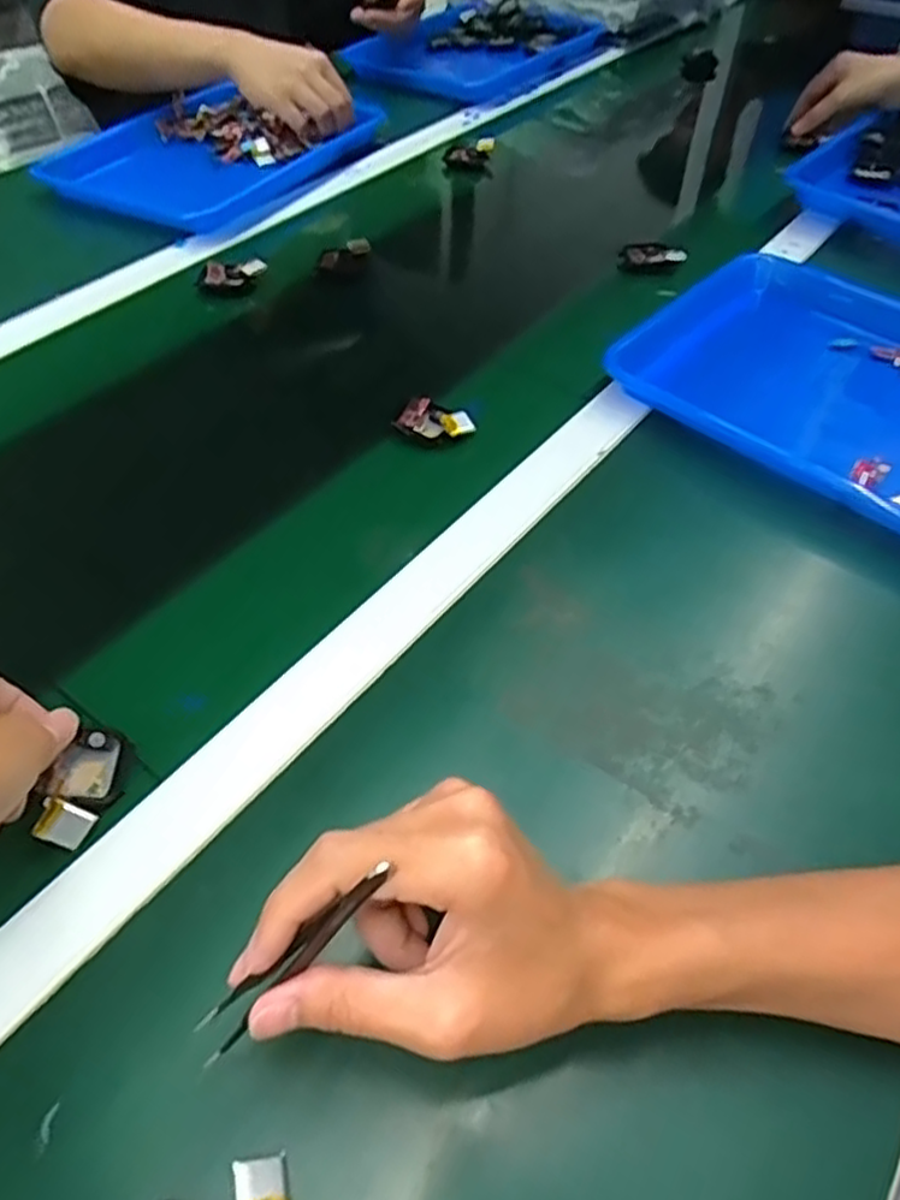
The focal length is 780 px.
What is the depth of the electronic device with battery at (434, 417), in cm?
56.6
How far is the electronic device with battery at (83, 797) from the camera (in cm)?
37.4
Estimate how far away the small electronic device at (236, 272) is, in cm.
70.5
